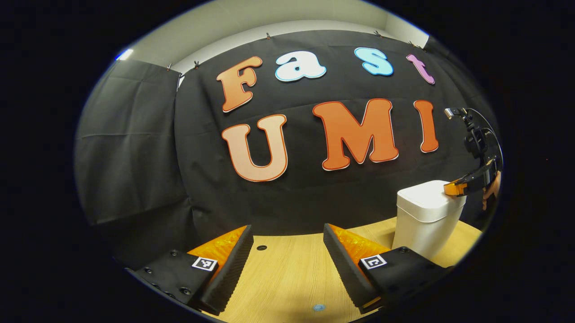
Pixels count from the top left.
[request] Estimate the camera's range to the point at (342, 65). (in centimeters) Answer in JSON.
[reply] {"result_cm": 49.9}
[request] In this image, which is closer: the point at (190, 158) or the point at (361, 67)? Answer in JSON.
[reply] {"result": "point at (361, 67)"}
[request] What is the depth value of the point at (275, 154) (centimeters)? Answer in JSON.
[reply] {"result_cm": 62.6}
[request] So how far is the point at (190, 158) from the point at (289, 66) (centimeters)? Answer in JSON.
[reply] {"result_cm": 74.8}
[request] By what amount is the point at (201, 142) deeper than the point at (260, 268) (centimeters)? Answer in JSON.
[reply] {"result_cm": 24.2}
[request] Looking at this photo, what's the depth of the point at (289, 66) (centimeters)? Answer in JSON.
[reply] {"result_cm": 54.4}
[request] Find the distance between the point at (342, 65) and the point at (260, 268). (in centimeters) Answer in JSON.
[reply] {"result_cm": 108.4}
